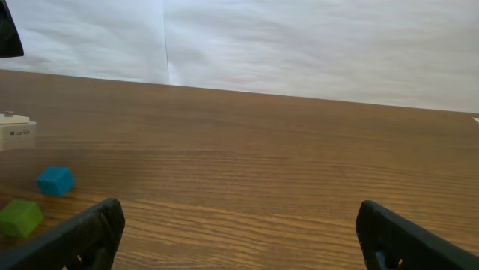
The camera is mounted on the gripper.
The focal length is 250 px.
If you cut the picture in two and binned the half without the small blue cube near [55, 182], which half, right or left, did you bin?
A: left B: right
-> B: right
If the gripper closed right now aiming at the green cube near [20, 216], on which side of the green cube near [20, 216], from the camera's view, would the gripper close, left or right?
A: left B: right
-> B: right
